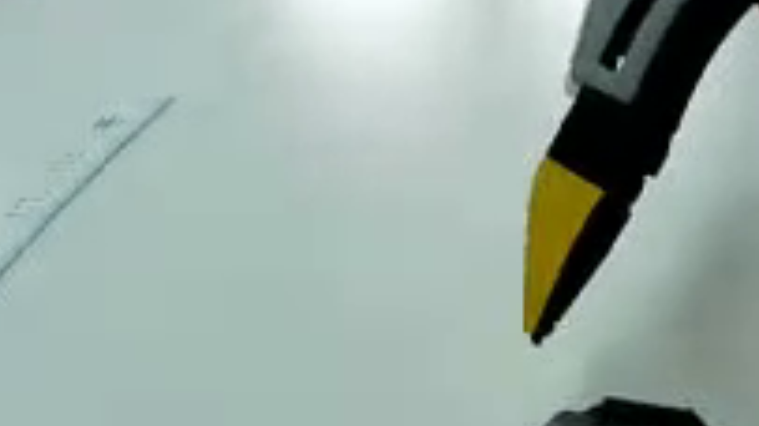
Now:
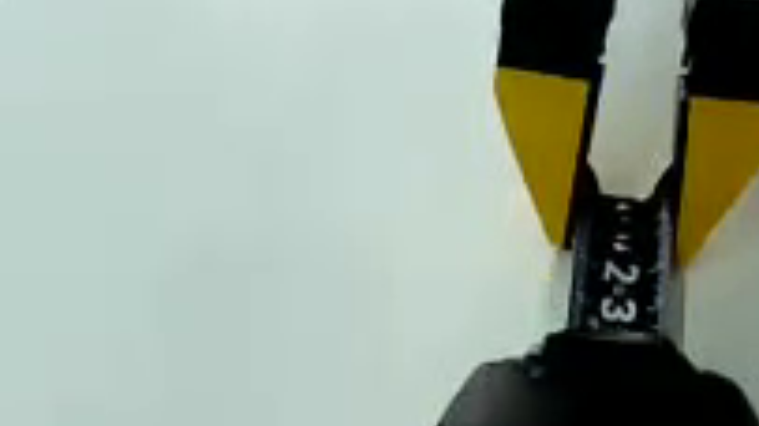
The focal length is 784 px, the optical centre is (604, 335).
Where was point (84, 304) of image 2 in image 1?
[233, 390]
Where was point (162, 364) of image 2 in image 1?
out of view
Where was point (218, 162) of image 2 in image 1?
[357, 300]
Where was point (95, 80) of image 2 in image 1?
[253, 218]
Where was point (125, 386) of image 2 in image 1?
out of view
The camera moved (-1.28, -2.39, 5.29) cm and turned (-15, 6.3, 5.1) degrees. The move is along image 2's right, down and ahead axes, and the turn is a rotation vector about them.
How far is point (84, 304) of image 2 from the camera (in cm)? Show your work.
Match in image 1: (233, 390)
Lens distortion: too large to triangulate
Depth by eye ≈ 18.7 cm
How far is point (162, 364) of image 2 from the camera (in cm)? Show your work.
Match in image 1: out of view, so can't triangulate
Depth by eye ≈ 17.7 cm
